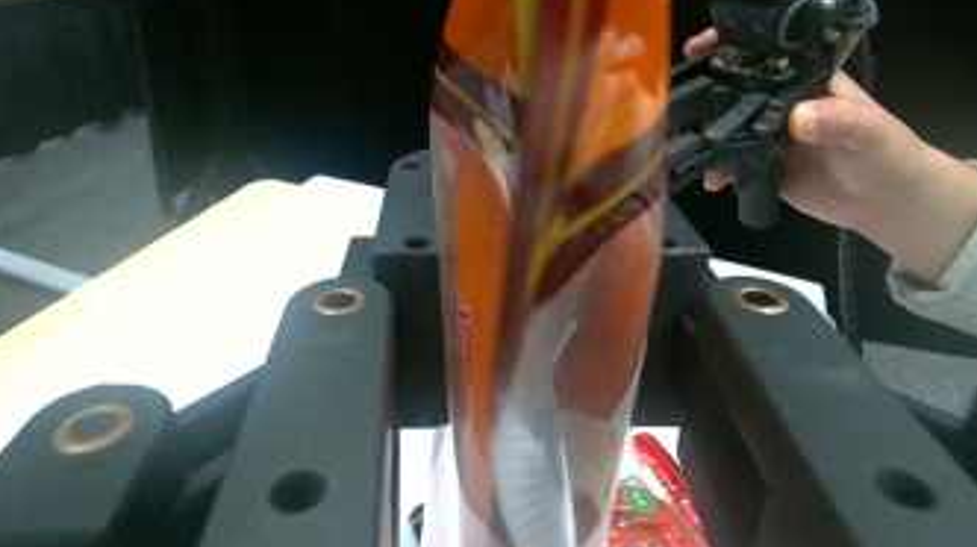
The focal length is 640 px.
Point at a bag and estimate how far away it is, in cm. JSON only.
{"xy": [551, 163], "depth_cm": 6.0}
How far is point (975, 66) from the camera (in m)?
0.87
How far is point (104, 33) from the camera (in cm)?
234.0
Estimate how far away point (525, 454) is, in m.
0.07
